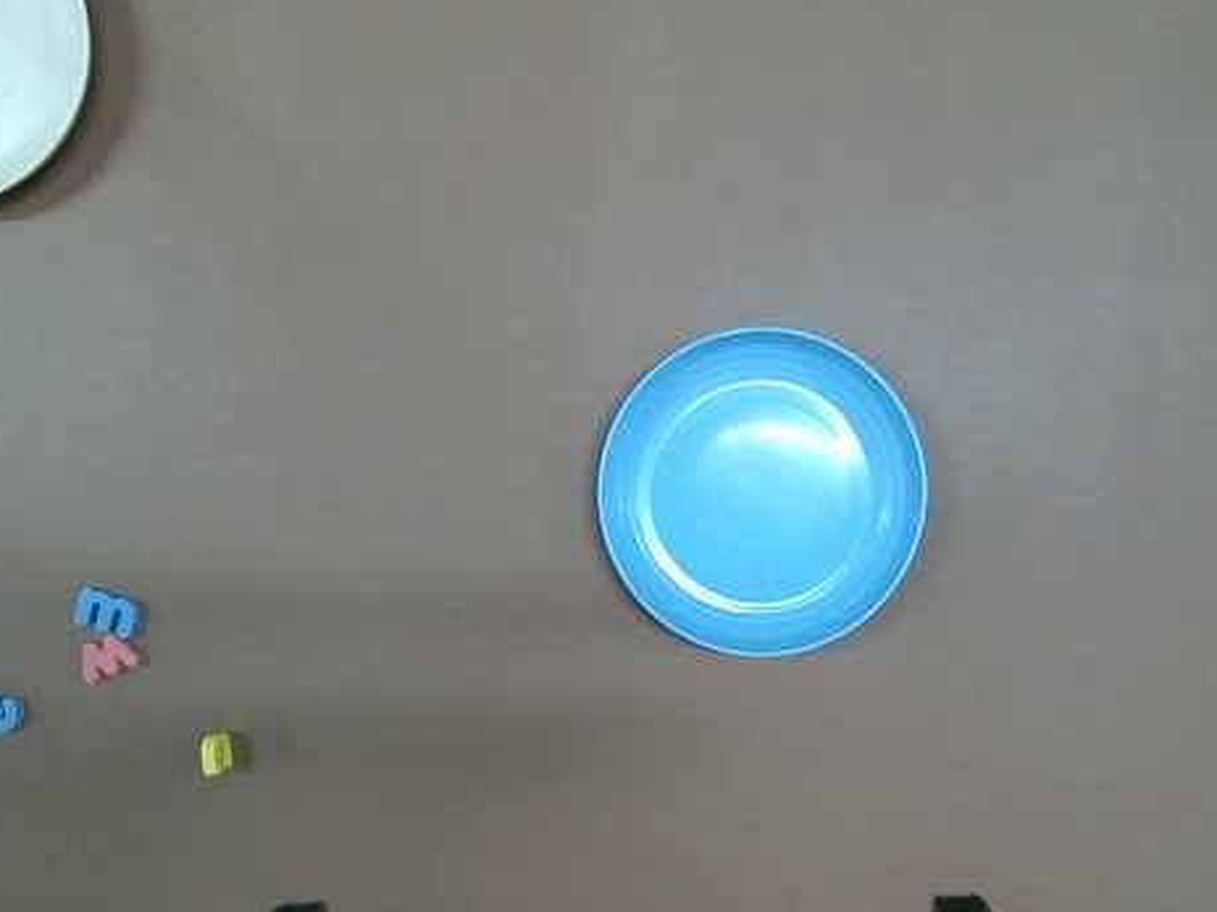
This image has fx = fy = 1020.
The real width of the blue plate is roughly 196 millimetres.
